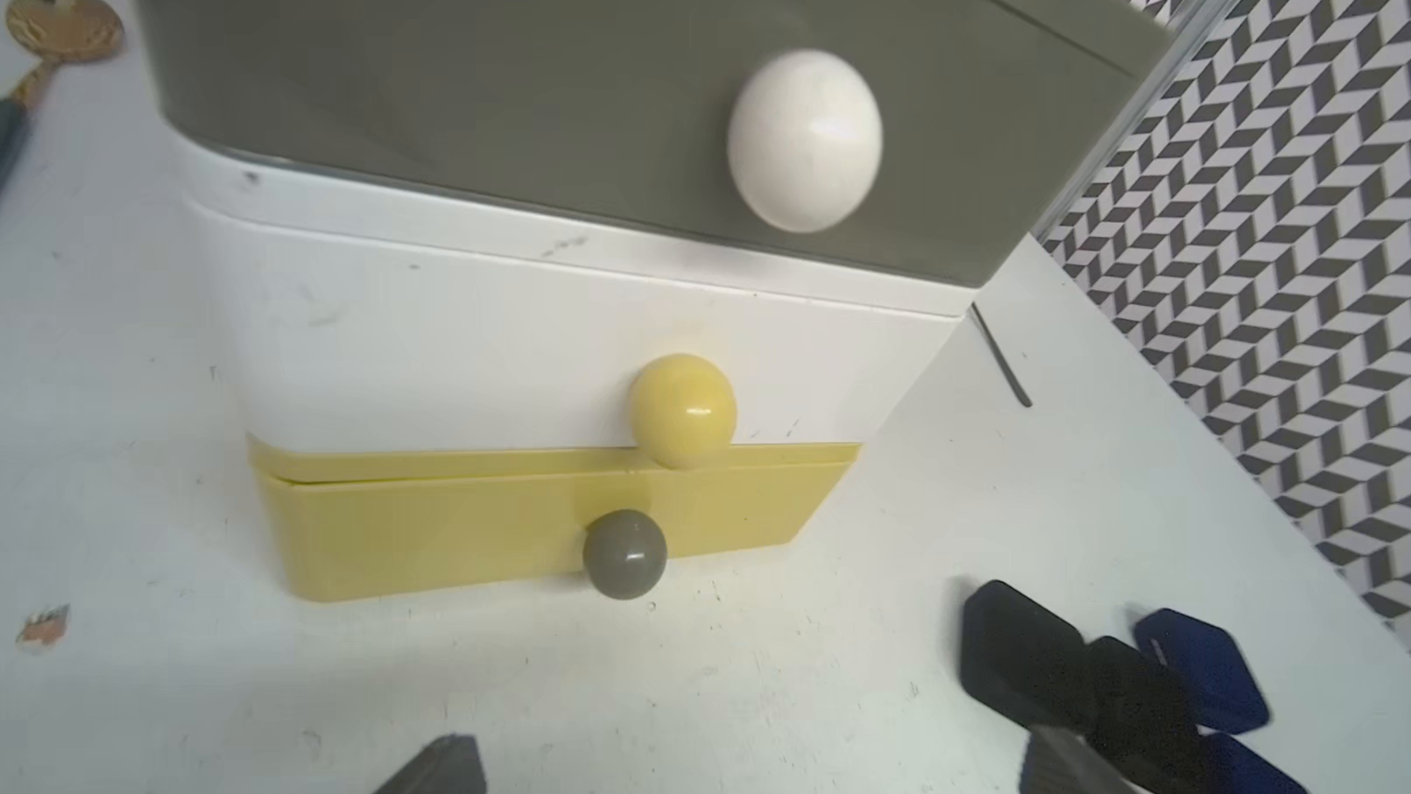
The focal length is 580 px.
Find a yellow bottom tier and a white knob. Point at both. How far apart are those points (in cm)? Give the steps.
Yellow bottom tier: at (384, 521), depth: about 17.1 cm
White knob: at (804, 145), depth: about 11.1 cm
Gap in the image plane: about 13.9 cm
Depth gap = 17.1 - 11.1 = 6.0 cm
Straight-line distance = sqrt(gap in the image plane^2 + depth gap^2) = sqrt(13.9^2 + 6.0^2) = 15.1 cm
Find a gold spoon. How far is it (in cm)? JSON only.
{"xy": [62, 24], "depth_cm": 30.6}
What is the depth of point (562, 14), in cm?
9.6
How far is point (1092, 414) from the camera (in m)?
0.521
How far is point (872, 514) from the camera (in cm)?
33.2
